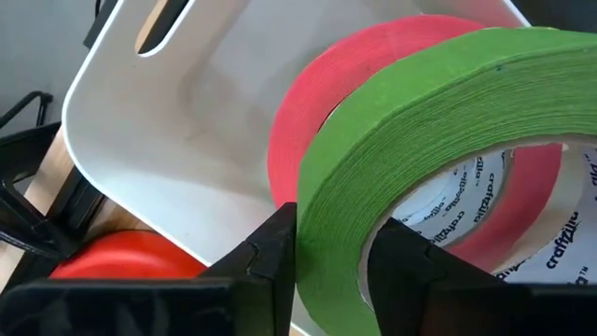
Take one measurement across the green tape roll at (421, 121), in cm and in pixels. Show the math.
Real size ≈ 8.3 cm
Edges: (297, 273), (570, 32)
Size in the image = √((570 − 297)² + (273 − 32)²) = 364 px
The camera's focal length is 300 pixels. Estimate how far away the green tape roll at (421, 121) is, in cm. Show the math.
Depth = focal length × real size / size in the image = 300 × 8.3 / 364 = 6.8 cm
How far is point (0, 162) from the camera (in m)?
0.18
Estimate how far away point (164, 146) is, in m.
0.13
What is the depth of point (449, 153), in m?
0.07
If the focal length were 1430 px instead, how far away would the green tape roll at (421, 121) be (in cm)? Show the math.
Depth = focal length × real size / size in the image = 1430 × 8.3 / 364 = 32.6 cm
